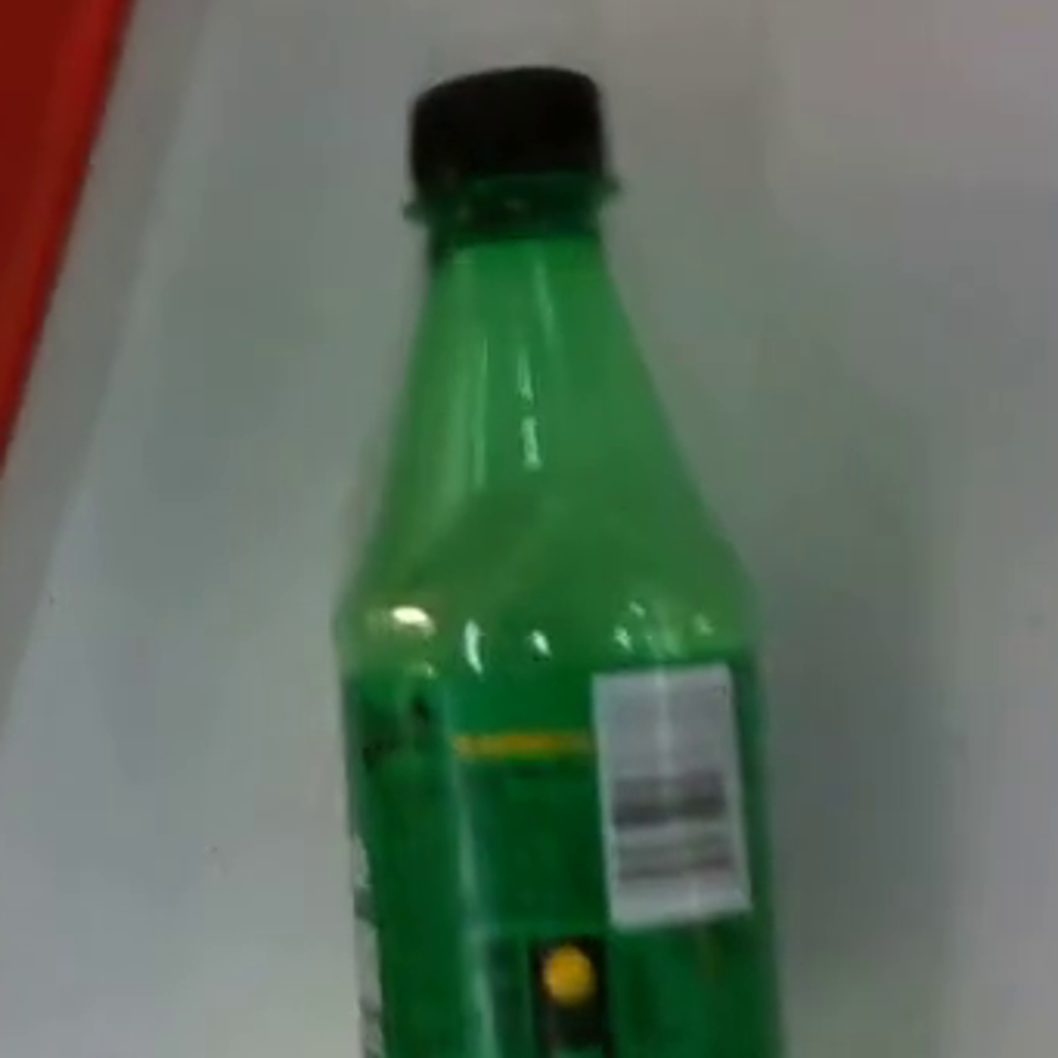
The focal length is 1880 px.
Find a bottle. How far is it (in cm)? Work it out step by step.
Location: (547, 643)
Endpoints: (350, 743), (759, 717)
Size in the image = sqrt((759 - 350)**2 + (743 - 717)**2) = 410 px
Real size ~ 5.6 cm
Depth = focal length * real size / size in the image = 1880 * 5.6 / 410 = 25.7 cm
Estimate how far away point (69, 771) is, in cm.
31.6
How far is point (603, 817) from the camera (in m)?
0.250
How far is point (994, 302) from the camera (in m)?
0.301
